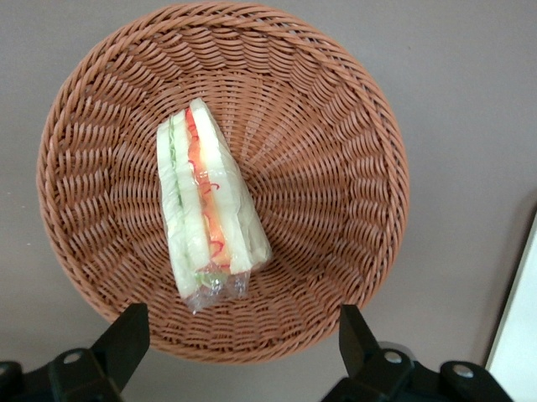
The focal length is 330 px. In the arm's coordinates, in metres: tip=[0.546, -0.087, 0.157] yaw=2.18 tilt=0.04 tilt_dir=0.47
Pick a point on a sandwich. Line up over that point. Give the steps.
Sandwich: pixel (211, 202)
Spot straight below the gripper: (250, 282)
Offset right in the picture ≈ -0.026 m
Offset up in the picture ≈ 0.044 m
Picture right, in the arm's axes = (cos(yaw), sin(yaw)) = (cos(2.18), sin(2.18)) = (-0.572, 0.820)
Picture up, in the arm's axes = (-sin(yaw), cos(yaw)) = (-0.820, -0.572)
Move = offset right * picture right + offset up * picture up = -0.026 * (-0.572, 0.820) + 0.044 * (-0.820, -0.572) = (-0.021, -0.046) m
Target = tip + move = (0.546, -0.087) + (-0.021, -0.046) = (0.525, -0.133) m
Distance to move = sqrt((-0.021)^2 + (-0.046)^2) = 0.051 m
Lined up before moving (within 0.02 m)? 0.051 >= 0.02, so no
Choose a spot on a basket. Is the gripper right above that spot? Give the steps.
Basket: pixel (336, 167)
Spot straight below the gripper: (250, 282)
Offset right in the picture ≈ 0.071 m
Offset up in the picture ≈ 0.056 m
Picture right, in the arm's axes = (cos(yaw), sin(yaw)) = (cos(2.18), sin(2.18)) = (-0.572, 0.820)
Picture up, in the arm's axes = (-sin(yaw), cos(yaw)) = (-0.820, -0.572)
Move = offset right * picture right + offset up * picture up = 0.071 * (-0.572, 0.820) + 0.056 * (-0.820, -0.572) = (-0.087, 0.026) m
Target = tip + move = (0.546, -0.087) + (-0.087, 0.026) = (0.459, -0.061) m
Distance to move = sqrt((-0.087)^2 + 0.026^2) = 0.091 m
Lined up (within 0.02 m)? 0.091 >= 0.02, so no
